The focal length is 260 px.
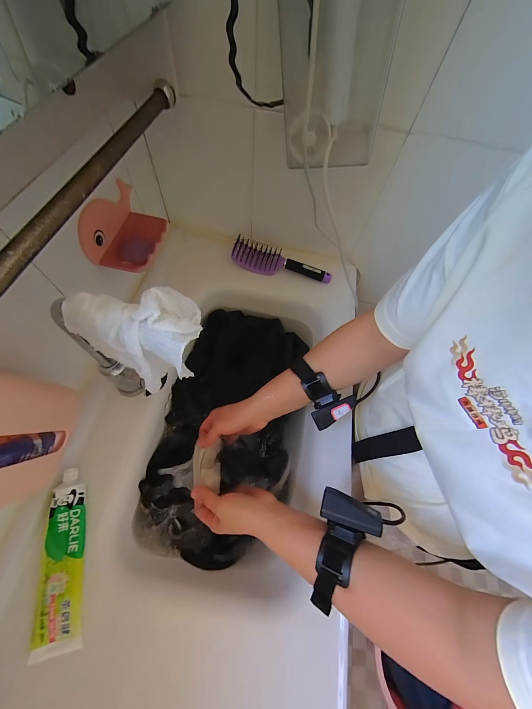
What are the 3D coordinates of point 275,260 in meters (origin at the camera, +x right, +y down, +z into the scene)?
(0.022, -0.226, 0.612)

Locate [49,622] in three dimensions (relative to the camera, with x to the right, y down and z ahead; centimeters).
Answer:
(-26.8, 33.3, 31.7)

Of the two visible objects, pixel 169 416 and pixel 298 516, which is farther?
pixel 169 416

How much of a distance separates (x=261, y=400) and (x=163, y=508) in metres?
0.254

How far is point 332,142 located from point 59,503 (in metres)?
0.625

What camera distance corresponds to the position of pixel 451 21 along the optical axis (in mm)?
297

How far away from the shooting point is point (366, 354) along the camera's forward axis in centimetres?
35.3

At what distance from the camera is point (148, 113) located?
1.106 ft

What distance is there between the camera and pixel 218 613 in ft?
1.163

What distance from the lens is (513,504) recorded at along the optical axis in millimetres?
199

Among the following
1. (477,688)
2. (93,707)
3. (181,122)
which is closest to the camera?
(477,688)

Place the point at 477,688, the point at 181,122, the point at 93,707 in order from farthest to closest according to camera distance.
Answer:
the point at 181,122, the point at 93,707, the point at 477,688

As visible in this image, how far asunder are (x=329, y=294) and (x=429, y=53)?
36.4cm

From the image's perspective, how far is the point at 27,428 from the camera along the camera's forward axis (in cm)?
25.4

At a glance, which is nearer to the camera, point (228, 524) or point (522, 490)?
point (522, 490)

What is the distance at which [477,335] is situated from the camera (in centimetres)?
22.5

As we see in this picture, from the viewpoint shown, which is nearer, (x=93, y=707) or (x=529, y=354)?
(x=529, y=354)

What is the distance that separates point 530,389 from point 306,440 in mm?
349

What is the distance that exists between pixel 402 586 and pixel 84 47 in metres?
0.690

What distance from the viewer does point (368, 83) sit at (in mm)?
400

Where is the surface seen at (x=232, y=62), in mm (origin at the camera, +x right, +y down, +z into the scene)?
(-38, -335, 293)

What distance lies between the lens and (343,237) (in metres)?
0.584

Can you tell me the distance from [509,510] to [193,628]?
0.407 metres
